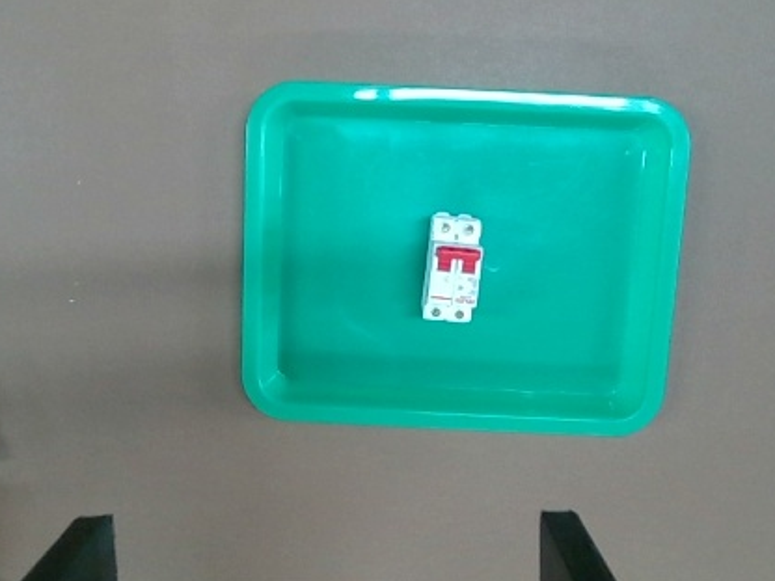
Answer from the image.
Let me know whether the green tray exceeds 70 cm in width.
no
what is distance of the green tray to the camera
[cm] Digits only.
56.4
